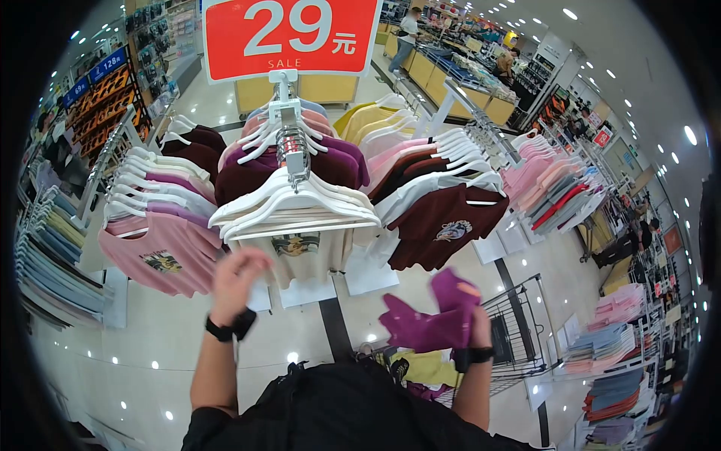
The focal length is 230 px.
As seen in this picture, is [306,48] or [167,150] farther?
[167,150]

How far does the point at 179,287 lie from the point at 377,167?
3.161ft

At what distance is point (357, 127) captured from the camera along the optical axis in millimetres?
1046

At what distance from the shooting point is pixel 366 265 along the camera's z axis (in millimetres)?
1613

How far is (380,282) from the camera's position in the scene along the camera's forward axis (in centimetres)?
160.0

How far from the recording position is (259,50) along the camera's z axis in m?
0.243

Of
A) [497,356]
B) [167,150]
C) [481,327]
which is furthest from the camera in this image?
[497,356]

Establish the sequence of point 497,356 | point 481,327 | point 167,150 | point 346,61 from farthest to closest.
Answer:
point 497,356 > point 167,150 > point 481,327 > point 346,61

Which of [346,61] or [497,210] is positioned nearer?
[346,61]

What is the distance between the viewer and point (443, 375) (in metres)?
0.942

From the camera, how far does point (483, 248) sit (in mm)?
2030

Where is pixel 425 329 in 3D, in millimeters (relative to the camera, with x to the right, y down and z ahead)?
(139, 228, 499)

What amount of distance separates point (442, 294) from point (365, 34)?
1.784 ft

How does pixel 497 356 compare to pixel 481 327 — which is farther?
pixel 497 356

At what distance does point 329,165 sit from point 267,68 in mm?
321

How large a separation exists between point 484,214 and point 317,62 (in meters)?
0.690

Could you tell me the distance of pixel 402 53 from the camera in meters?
3.133

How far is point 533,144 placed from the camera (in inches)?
51.60

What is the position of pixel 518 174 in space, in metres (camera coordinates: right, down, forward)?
(1.166, -0.445, 1.453)

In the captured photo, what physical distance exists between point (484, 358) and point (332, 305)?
126.2cm

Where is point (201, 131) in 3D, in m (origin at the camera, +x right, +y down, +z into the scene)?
(-0.690, -0.423, 0.720)

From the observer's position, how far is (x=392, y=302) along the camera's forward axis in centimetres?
74.6

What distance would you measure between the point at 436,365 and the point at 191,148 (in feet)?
4.602
